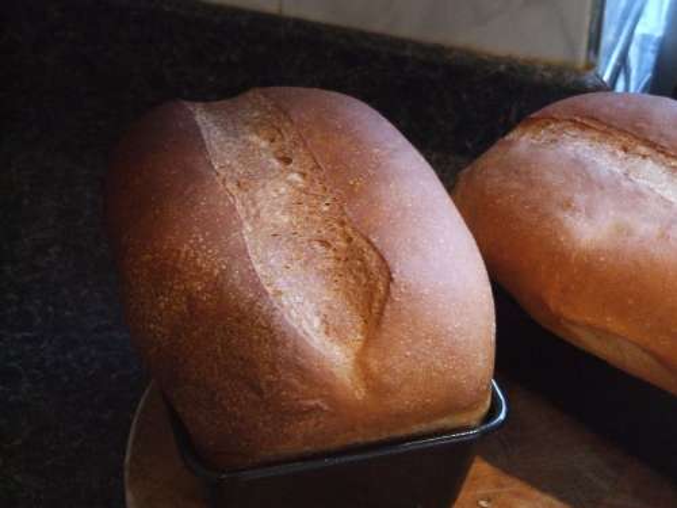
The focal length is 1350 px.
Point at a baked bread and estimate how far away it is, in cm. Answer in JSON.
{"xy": [297, 275], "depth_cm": 50.1}
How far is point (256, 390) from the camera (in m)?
0.474
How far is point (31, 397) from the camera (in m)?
0.612
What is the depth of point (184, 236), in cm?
50.4
